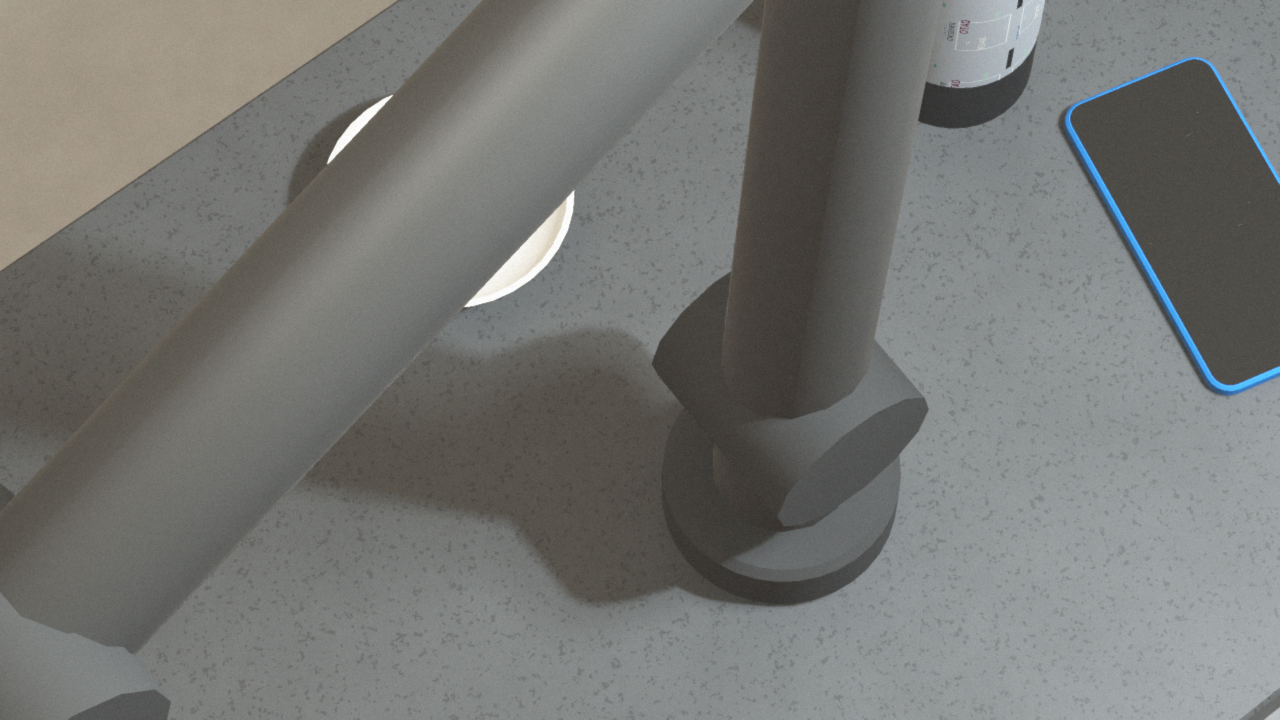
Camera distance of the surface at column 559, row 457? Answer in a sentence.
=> In this image, the depth of the surface at column 559, row 457 is roughly 6.0 feet.
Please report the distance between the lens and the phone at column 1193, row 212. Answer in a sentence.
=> The phone at column 1193, row 212 is at a depth of 6.2 feet.
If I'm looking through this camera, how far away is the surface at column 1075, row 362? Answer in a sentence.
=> Along the camera's viewing axis, the surface at column 1075, row 362 is 6.1 feet out.
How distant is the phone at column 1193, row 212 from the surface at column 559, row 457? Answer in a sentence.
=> As the crow flies, the surface at column 559, row 457 to the phone at column 1193, row 212 is 1.0 feet.
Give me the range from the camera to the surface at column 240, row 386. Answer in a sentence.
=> The surface at column 240, row 386 is at a depth of 4.1 feet.
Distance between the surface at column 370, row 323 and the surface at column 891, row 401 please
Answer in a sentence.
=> Between the surface at column 370, row 323 and the surface at column 891, row 401, the distance is 1.5 feet.
